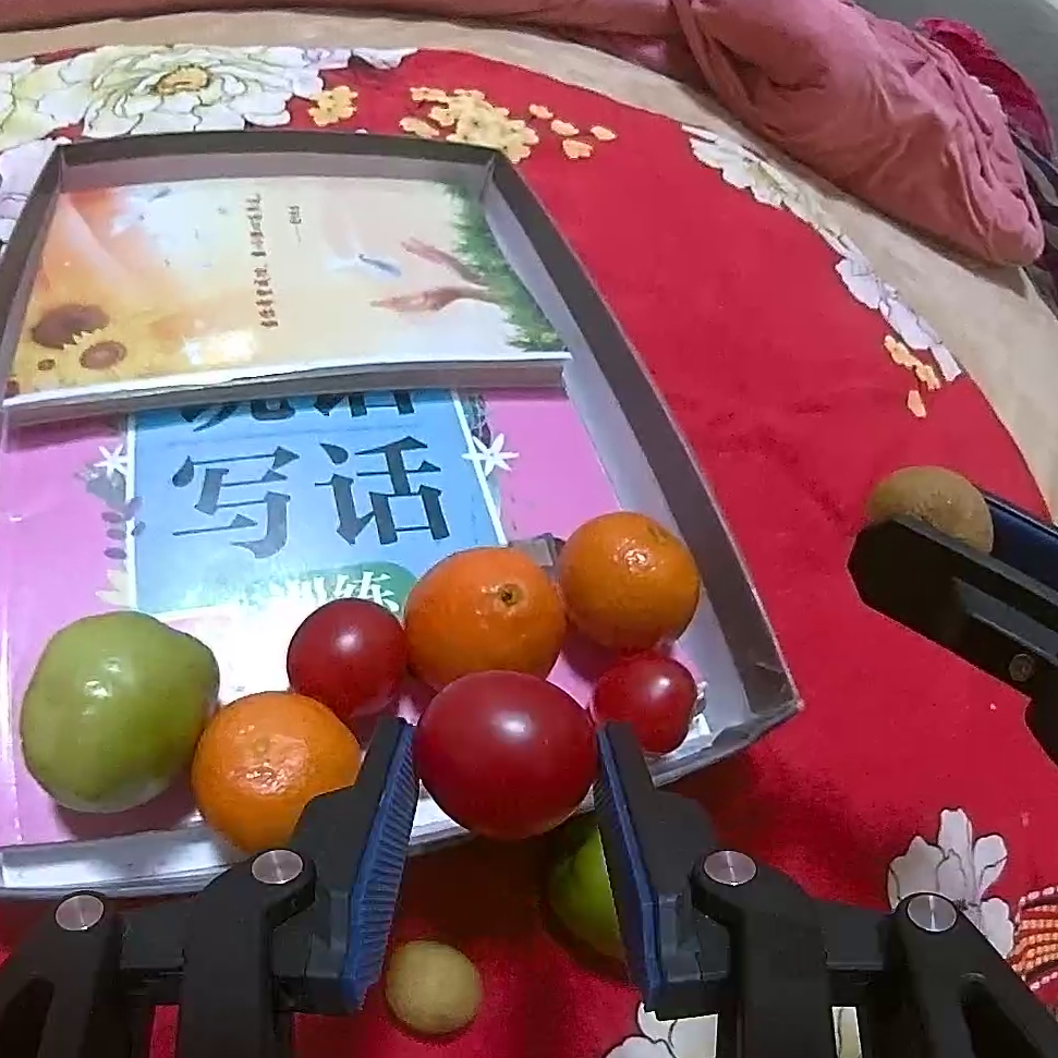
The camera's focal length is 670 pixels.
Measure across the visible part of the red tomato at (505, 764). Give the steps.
True size ≈ 3.0 cm
Opposite edges: (505, 671), (505, 838)
Size in the image = 838 - 671 = 167 px
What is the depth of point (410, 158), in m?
0.291
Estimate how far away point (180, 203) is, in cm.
23.9
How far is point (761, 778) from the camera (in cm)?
20.0
